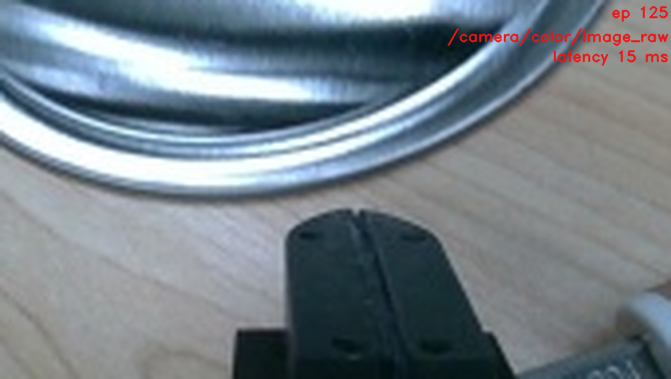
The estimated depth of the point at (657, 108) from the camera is 14.1 cm.
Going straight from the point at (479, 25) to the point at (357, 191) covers 3.4 cm.
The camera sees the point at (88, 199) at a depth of 13.9 cm.
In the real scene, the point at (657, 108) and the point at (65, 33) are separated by 9.9 cm, point to point.
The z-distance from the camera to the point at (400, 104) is 13.9 cm.
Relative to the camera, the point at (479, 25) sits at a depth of 14.3 cm.
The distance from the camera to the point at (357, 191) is 13.7 cm.
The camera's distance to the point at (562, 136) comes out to 14.0 cm.
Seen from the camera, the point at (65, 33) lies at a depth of 14.7 cm.
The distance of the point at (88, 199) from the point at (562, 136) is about 7.7 cm.
